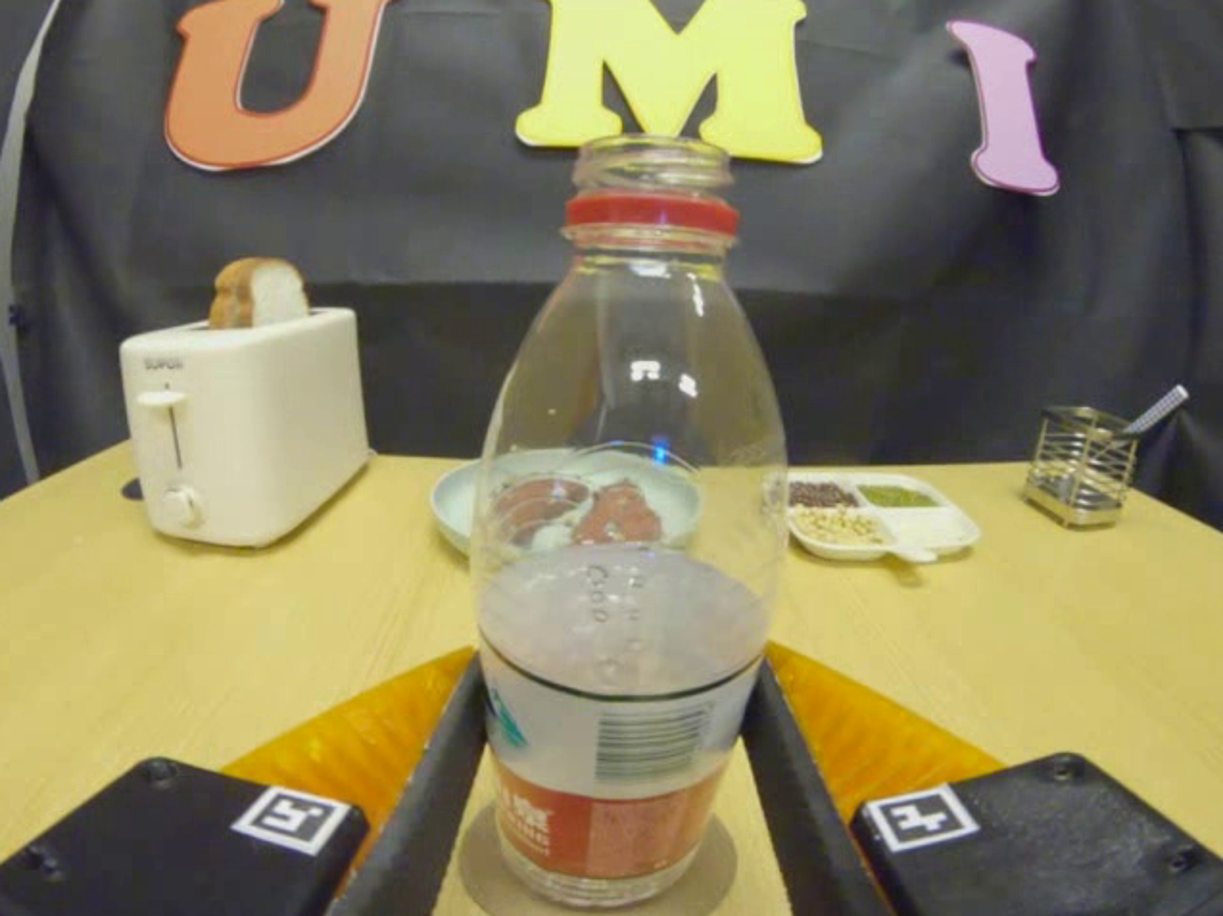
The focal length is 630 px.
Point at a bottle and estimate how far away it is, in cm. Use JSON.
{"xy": [632, 496], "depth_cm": 10.2}
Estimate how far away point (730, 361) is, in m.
0.108
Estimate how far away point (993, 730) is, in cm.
22.7
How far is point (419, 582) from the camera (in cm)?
37.5
